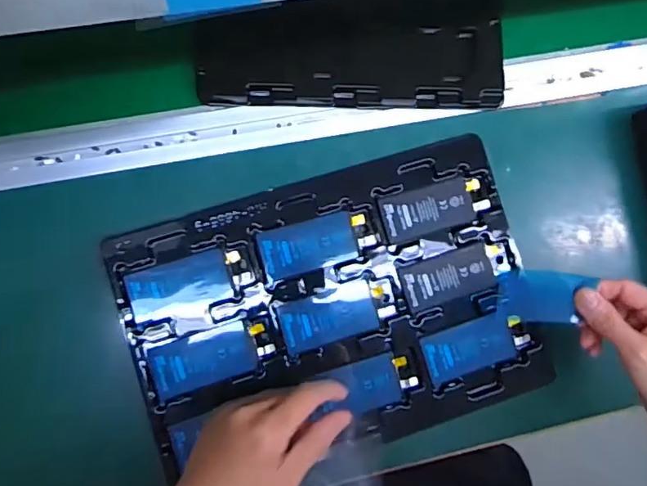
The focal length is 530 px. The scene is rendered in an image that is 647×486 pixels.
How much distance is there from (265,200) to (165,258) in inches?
3.66

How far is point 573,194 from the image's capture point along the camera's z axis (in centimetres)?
49.2

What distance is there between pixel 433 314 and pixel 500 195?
0.13 metres

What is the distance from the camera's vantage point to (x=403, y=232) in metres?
0.45

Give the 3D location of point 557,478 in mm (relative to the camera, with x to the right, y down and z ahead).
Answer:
(347, 347, 770)

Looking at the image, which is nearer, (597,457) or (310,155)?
(310,155)

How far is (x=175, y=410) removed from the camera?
42.7cm

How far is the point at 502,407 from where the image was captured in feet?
1.59

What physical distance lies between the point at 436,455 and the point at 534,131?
0.31 m

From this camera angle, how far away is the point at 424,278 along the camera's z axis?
1.484 feet

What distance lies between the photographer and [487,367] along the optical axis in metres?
0.45

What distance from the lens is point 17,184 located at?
451 mm

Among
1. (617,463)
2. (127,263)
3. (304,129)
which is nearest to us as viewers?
(127,263)

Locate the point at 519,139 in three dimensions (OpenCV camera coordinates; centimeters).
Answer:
(18.6, -9.8, 48.4)

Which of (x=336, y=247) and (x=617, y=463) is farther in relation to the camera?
(x=617, y=463)

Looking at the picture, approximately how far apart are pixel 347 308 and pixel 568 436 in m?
0.52

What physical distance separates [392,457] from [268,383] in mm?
125

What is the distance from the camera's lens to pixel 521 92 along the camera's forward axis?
19.34 inches

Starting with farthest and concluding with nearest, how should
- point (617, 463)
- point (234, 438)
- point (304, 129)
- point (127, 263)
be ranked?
point (617, 463) → point (304, 129) → point (127, 263) → point (234, 438)

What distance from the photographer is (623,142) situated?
1.629 ft

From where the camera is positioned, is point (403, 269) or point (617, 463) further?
point (617, 463)

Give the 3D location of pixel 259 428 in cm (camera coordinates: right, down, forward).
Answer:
(-4.0, 11.7, 33.8)

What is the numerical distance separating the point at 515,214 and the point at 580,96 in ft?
0.45
